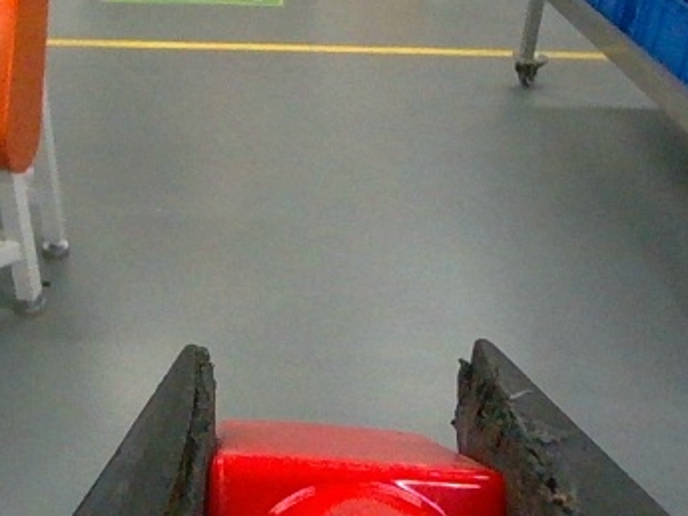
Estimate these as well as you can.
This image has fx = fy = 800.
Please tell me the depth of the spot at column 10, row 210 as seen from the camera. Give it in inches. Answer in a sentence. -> From the lens, the spot at column 10, row 210 is about 59 in away.
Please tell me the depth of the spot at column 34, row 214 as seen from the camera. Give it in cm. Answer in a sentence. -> The spot at column 34, row 214 is at a depth of 179 cm.
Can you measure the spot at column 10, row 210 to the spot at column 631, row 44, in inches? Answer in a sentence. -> In the real scene, the spot at column 10, row 210 and the spot at column 631, row 44 are separated by 60 in, point to point.
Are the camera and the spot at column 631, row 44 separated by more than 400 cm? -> Nope
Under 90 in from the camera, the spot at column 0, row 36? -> Yep
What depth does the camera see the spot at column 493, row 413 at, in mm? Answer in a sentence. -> The camera is separated from the spot at column 493, row 413 by 85 mm.
